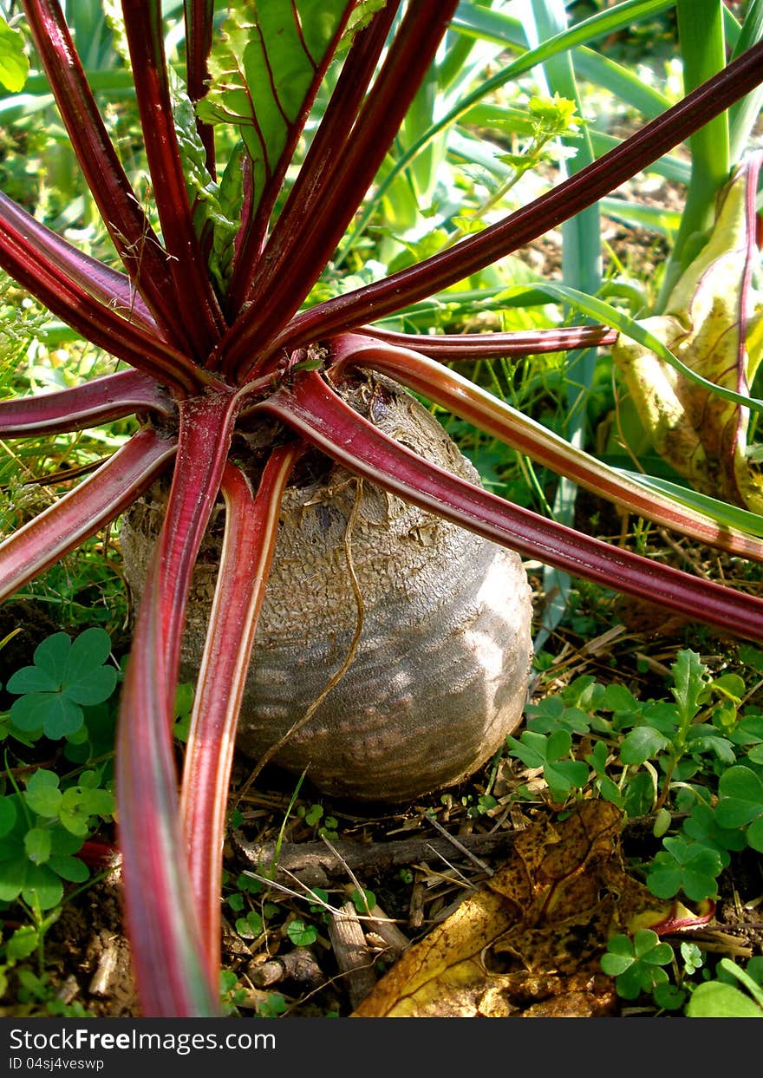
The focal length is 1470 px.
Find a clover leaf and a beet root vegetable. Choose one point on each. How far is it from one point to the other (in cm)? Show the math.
Clover leaf: at (551, 760), depth ≈ 39.6 cm
Beet root vegetable: at (371, 626), depth ≈ 38.5 cm
Difference across the image ≈ 6.1 cm
Depth difference = 39.6 − 38.5 = 1.1 cm
Distance = √(difference across the image² + depth difference²) = √(6.1² + 1.1²) = 6.2 cm
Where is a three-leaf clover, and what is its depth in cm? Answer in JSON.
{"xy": [62, 682], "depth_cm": 39.3}
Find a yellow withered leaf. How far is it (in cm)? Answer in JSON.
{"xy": [531, 931], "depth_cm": 37.8}
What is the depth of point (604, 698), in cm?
41.6
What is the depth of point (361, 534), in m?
0.386
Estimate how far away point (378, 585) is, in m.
0.386
